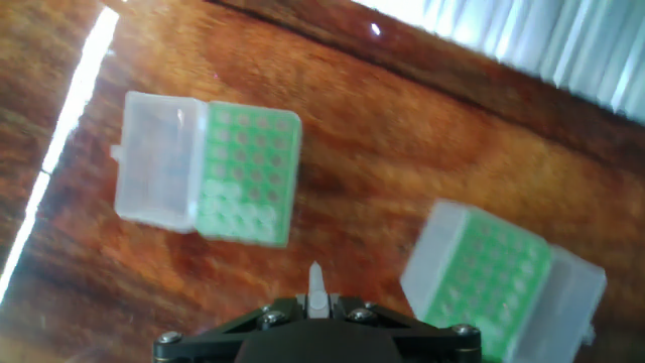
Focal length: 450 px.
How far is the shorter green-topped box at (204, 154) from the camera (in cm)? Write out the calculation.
Physical span ≈ 12.2 cm
Edge pixels: (195, 229), (212, 102)
Apparent span = √((212 − 195)² + (229 − 102)²) = 128 px
Depth = focal length × physical span ÷ apparent span = 450 × 12.2 ÷ 128 = 42.9 cm
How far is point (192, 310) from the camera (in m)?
0.576
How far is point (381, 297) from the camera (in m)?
0.582
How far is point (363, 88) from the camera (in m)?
0.566
